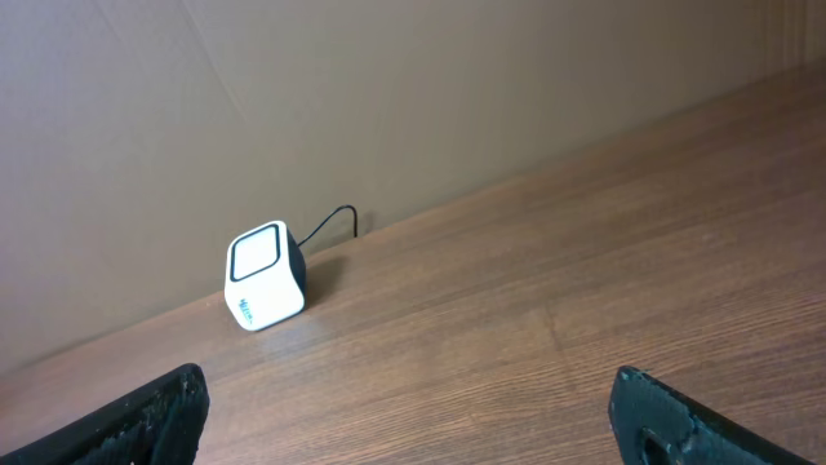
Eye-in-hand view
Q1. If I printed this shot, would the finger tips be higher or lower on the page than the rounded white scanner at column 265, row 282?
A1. Lower.

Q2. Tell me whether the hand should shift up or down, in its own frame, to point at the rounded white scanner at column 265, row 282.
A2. Down.

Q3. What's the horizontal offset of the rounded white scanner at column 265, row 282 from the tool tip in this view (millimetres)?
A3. 175 millimetres to the left.

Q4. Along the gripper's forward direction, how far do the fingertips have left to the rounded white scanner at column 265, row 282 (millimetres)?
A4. 358 millimetres.

